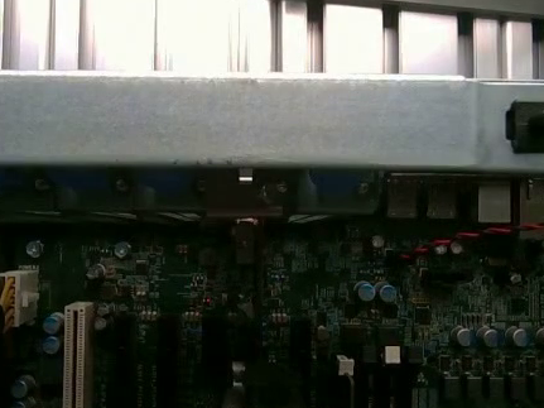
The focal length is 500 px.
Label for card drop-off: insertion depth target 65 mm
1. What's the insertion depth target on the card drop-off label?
65 mm
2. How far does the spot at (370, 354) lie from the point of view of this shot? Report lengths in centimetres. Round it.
22 centimetres
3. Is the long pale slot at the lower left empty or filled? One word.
Empty
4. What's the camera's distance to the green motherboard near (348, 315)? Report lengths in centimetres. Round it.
23 centimetres
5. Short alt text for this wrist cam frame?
Circuit board inside a metal chassis
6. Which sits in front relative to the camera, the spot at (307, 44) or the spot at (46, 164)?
the spot at (46, 164)
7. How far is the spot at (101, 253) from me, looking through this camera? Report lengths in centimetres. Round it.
23 centimetres
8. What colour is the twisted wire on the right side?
Red and black
